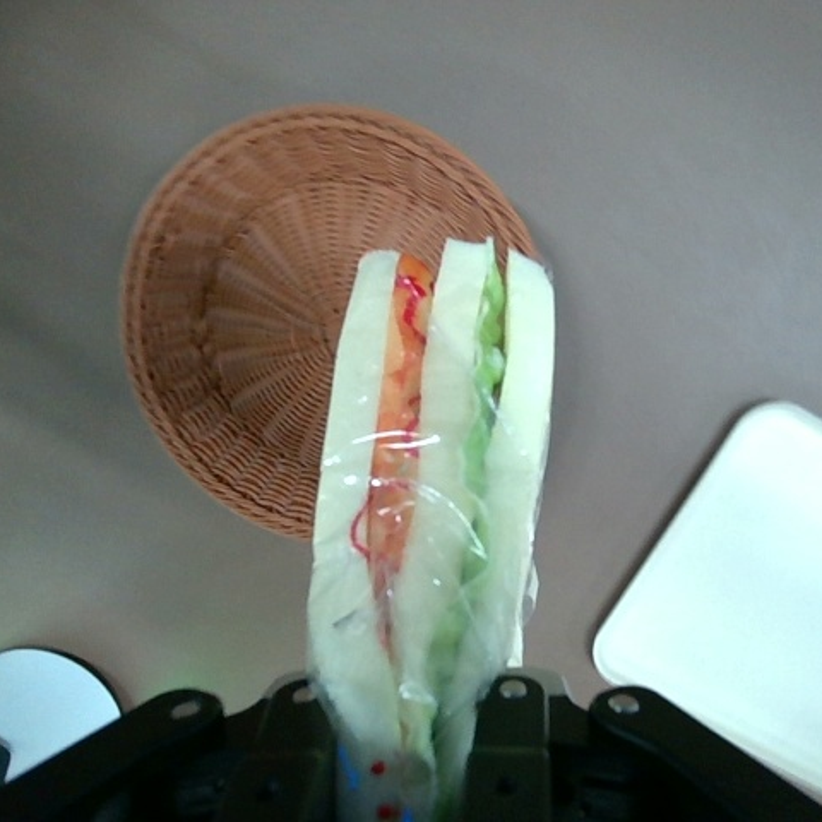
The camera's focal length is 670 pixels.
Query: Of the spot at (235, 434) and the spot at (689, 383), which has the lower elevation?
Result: the spot at (689, 383)
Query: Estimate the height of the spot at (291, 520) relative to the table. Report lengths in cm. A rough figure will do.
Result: 5cm
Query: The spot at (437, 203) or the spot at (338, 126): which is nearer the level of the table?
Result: the spot at (437, 203)
